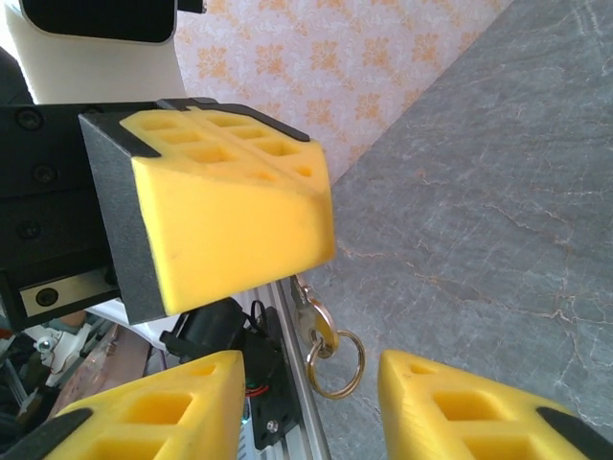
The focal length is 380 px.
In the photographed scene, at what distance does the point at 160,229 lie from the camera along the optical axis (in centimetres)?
7.2

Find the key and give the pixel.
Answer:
(308, 321)

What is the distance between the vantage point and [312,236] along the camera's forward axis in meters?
0.074

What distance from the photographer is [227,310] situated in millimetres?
436

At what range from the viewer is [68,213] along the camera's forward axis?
11.1 centimetres

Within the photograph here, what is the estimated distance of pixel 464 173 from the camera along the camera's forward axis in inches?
18.02

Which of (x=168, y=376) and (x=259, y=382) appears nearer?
(x=168, y=376)

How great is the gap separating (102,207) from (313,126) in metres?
0.626

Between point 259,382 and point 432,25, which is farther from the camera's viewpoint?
point 432,25

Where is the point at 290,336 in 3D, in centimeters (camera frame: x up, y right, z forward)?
(-15.0, -2.7, 51.2)

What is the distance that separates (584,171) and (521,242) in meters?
0.088

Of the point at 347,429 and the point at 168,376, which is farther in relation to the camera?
the point at 347,429

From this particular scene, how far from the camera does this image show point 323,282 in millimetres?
533

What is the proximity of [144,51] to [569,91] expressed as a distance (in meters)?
0.459

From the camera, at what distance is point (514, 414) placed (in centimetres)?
6.2

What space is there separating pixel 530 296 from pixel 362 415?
189 mm

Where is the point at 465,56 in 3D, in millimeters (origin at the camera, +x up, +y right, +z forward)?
(283, 258, 617)

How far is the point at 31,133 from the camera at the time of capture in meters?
0.101
